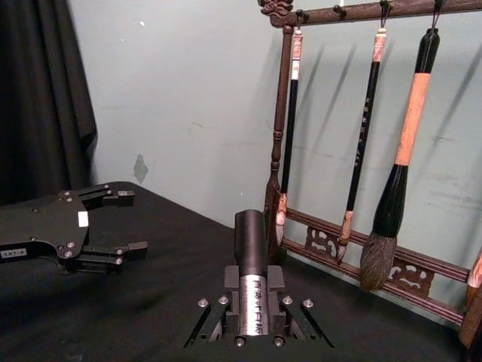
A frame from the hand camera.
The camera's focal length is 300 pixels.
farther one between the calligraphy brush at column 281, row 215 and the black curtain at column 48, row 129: the black curtain
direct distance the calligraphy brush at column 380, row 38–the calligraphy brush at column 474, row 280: 9 in
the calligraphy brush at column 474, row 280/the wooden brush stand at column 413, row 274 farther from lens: the wooden brush stand
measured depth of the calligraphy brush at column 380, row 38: 10 in
